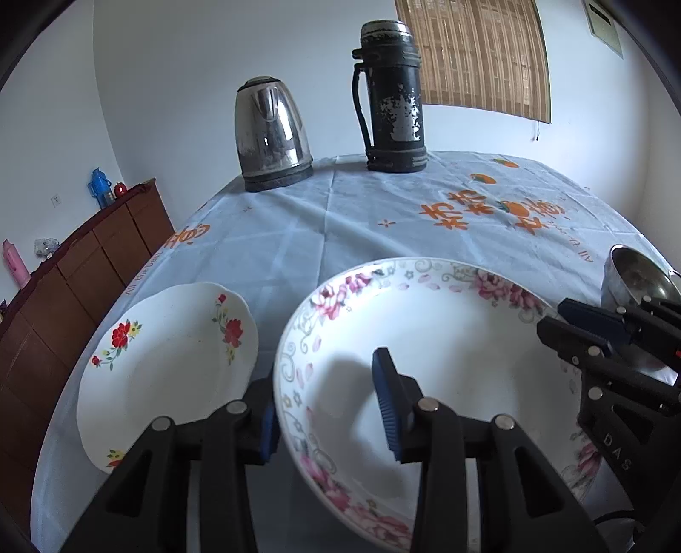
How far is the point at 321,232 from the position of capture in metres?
0.308

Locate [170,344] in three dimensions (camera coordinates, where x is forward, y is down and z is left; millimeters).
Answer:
(194, 47, 142)

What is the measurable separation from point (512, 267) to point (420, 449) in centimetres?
22.7

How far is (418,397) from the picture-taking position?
3.19 inches

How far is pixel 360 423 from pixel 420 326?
0.244 ft

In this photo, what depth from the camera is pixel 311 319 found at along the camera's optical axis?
0.124 m

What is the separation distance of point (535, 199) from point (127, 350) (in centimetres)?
60.6

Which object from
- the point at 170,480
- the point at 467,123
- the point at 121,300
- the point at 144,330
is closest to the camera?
the point at 170,480

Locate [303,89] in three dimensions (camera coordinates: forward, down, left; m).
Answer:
(1.309, -1.311, 0.191)

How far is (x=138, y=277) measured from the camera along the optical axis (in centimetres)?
30.7

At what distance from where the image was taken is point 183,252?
339 millimetres

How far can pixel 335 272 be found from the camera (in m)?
0.246

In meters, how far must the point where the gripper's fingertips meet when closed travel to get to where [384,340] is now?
0.035

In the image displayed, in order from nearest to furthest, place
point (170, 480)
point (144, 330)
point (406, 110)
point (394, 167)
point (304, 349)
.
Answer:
1. point (170, 480)
2. point (304, 349)
3. point (144, 330)
4. point (406, 110)
5. point (394, 167)

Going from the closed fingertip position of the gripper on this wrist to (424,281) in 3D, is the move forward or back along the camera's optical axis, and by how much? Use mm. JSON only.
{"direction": "forward", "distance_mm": 37}

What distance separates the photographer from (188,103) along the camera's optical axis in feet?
4.389

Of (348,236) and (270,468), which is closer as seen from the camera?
(270,468)

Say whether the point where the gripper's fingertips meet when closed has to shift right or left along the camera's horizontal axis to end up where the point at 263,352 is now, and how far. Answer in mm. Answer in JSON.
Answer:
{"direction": "left", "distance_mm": 51}

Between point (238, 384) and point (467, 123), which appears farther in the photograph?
point (467, 123)

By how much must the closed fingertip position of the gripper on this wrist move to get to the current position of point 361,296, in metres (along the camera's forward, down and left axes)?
(0.022, -0.031, -0.017)

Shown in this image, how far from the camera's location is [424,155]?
0.454 metres

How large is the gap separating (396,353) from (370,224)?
0.663 feet

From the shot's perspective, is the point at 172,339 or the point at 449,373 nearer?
the point at 449,373

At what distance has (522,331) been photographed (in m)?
0.134

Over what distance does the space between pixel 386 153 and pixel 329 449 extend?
0.502 meters

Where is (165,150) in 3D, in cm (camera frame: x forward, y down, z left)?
(159.1, -115.9, 138.3)

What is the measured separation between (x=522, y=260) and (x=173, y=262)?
438mm
